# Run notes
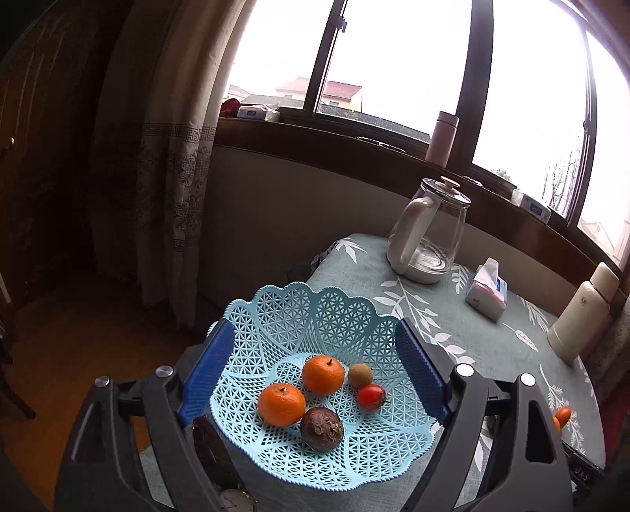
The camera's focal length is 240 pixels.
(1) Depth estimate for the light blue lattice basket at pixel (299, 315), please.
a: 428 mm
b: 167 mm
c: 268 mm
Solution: c: 268 mm
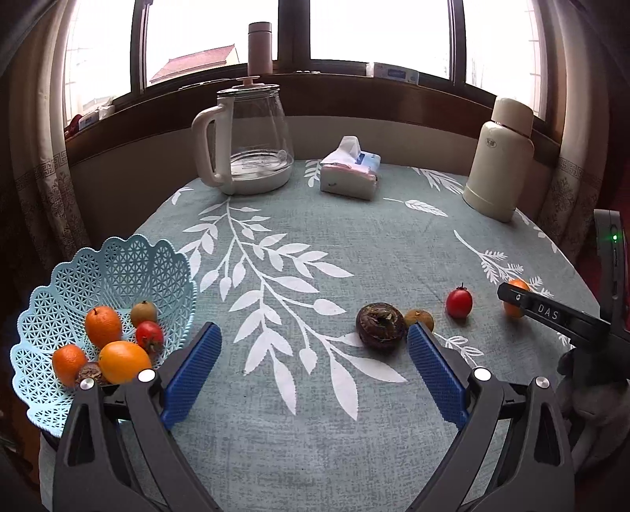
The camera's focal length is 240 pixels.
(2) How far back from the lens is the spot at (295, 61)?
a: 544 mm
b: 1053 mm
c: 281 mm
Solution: a: 544 mm
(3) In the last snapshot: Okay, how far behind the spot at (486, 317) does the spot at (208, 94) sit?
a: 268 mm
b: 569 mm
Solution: a: 268 mm
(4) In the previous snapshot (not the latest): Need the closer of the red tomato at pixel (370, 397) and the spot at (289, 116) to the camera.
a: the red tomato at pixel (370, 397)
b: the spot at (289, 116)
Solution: a: the red tomato at pixel (370, 397)
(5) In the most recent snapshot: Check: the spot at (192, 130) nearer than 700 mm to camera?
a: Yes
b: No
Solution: a: Yes
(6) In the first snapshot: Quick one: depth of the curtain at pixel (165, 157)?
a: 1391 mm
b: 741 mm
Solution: b: 741 mm
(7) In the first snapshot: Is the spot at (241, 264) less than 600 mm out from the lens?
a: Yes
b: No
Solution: b: No
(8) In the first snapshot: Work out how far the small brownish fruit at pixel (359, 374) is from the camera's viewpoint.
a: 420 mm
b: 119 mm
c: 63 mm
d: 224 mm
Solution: d: 224 mm
